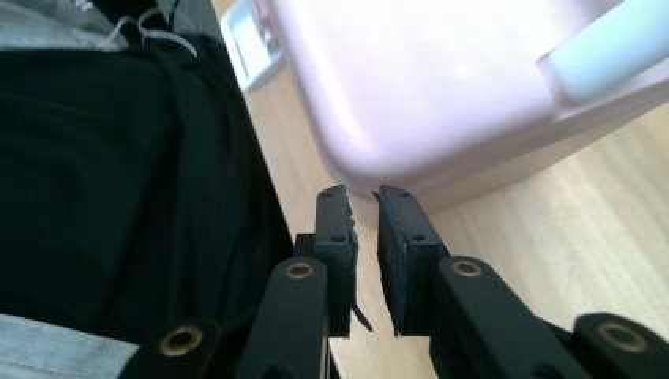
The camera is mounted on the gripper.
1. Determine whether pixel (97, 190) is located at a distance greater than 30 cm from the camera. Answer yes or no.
no
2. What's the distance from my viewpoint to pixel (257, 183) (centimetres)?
Around 26.5 cm.
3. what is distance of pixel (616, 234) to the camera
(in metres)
The camera is 0.228 m from pixel (616, 234).
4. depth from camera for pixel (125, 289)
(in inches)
It's about 8.0 in away.
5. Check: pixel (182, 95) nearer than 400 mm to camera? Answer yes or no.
yes
